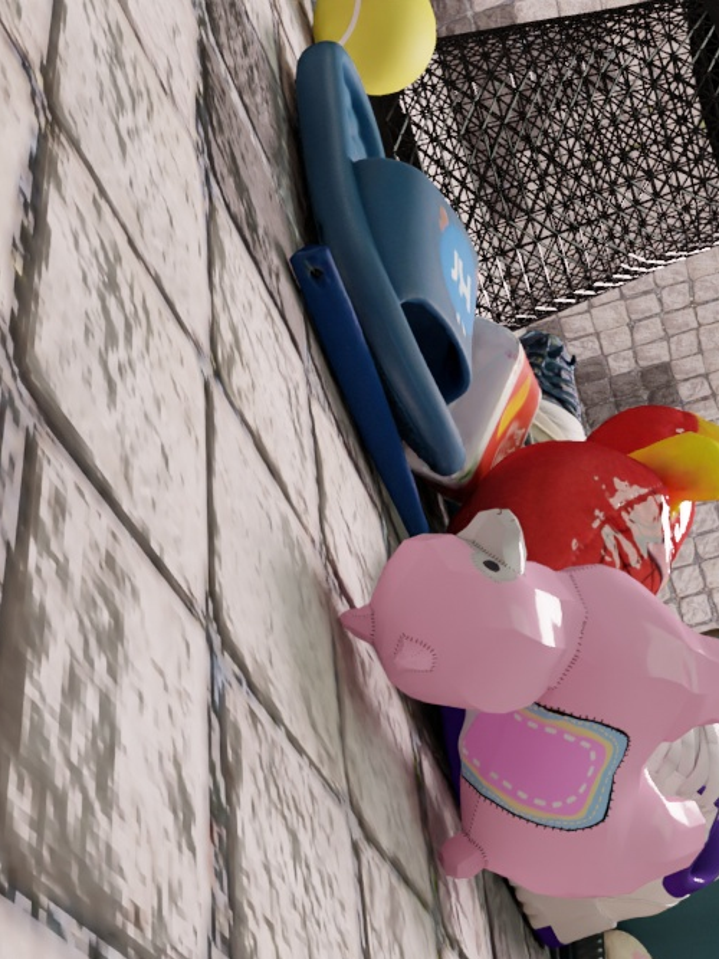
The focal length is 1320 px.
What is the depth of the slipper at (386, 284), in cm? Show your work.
Edge pixels: (299, 57), (466, 465)
Actual size parallel to the image plane ≈ 18.7 cm
Size in the image = √((466 - 299)² + (465 - 57)²) = 441 px
Depth = focal length · actual size / size in the image = 1320 · 18.7 / 441 = 56.0 cm
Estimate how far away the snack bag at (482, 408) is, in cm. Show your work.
Edge pixels: (519, 339), (441, 491)
Actual size parallel to the image plane ≈ 8.3 cm
Size in the image = √((519 - 441)² + (491 - 339)²) = 171 px
Depth = focal length · actual size / size in the image = 1320 · 8.3 / 171 = 64.1 cm
